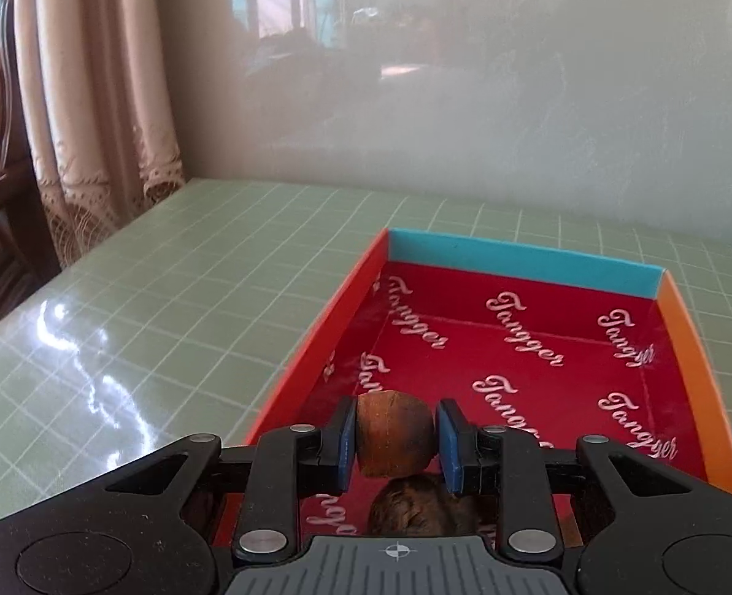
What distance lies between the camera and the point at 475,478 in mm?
99

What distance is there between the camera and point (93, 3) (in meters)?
0.406

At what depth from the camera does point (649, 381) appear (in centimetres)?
21.7

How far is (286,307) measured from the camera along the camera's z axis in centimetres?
30.4

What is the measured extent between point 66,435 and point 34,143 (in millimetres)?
452

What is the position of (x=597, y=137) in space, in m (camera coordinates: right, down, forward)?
(0.227, -0.160, 0.393)

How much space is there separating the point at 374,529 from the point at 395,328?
0.144 metres

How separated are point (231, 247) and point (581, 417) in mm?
301

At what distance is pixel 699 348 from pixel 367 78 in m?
0.416

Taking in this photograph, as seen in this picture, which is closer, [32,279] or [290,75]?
[290,75]

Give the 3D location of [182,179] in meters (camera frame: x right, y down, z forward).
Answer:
(-0.248, -0.158, 0.570)

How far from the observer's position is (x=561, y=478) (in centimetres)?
8.9

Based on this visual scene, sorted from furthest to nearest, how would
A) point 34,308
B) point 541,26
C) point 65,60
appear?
point 65,60 > point 541,26 > point 34,308

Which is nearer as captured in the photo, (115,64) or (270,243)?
(270,243)

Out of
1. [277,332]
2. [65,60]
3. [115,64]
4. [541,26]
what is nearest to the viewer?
[277,332]

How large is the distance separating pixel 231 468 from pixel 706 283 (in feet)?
1.230

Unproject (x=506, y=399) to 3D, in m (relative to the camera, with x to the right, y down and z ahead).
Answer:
(0.071, 0.052, 0.224)

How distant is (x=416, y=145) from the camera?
18.69 inches

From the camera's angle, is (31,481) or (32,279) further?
(32,279)

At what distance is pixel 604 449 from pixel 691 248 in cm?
36.7

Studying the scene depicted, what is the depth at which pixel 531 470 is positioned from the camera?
0.081 meters

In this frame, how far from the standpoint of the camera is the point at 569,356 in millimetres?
247

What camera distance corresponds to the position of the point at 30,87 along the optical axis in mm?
416
